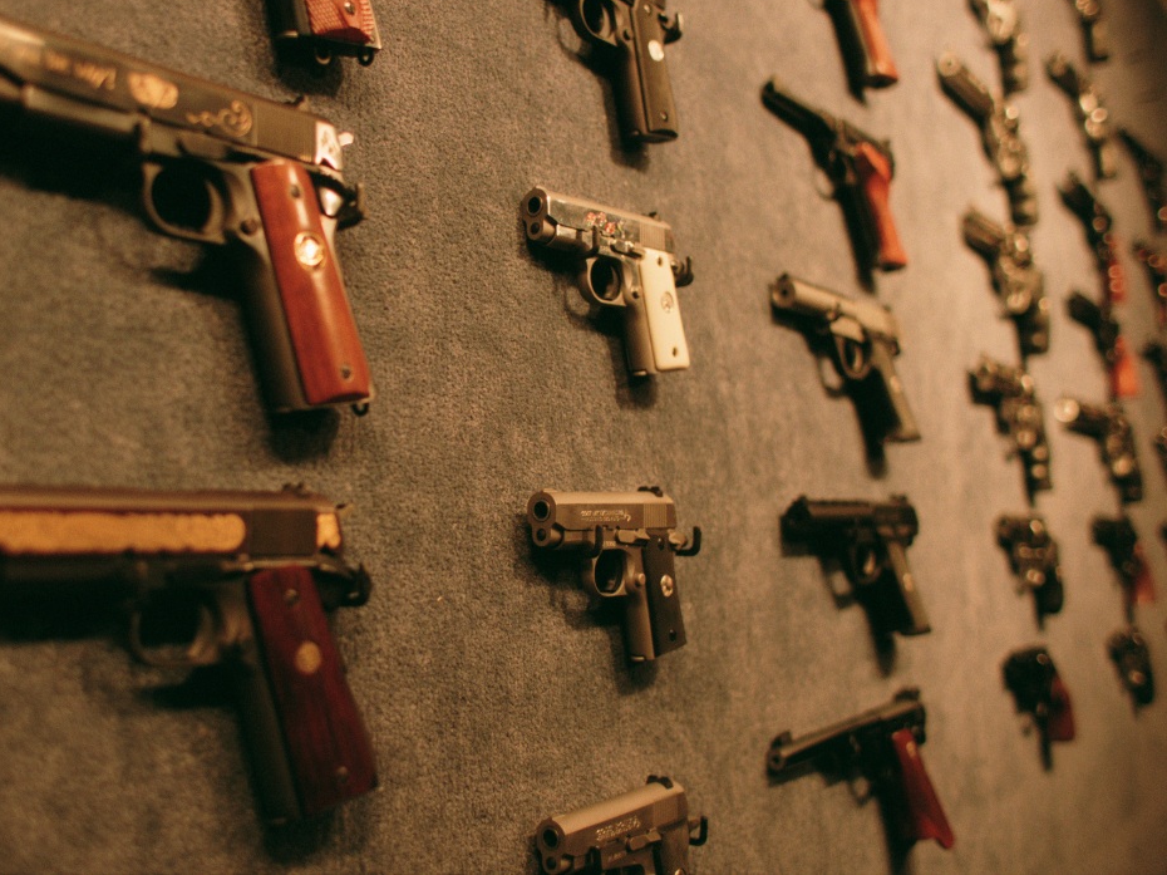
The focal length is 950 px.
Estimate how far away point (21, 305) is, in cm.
37.2
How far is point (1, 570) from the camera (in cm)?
32.0
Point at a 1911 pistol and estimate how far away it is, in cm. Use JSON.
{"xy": [167, 585], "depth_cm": 35.5}
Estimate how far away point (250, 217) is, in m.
0.410
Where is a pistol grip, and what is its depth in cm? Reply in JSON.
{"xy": [299, 702], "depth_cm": 37.8}
